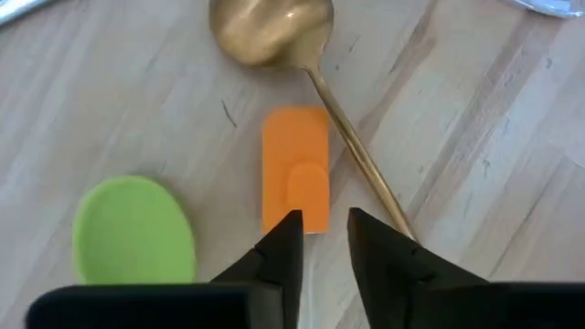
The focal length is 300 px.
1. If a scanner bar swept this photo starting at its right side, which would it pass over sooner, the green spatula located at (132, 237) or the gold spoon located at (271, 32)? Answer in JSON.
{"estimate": "the gold spoon"}
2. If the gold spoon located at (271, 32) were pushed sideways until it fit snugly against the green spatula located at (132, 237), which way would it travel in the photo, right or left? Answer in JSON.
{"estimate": "left"}
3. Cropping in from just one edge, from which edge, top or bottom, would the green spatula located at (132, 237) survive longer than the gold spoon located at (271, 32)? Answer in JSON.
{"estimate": "top"}
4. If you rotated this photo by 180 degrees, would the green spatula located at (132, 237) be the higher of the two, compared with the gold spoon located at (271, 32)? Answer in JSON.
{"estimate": "yes"}
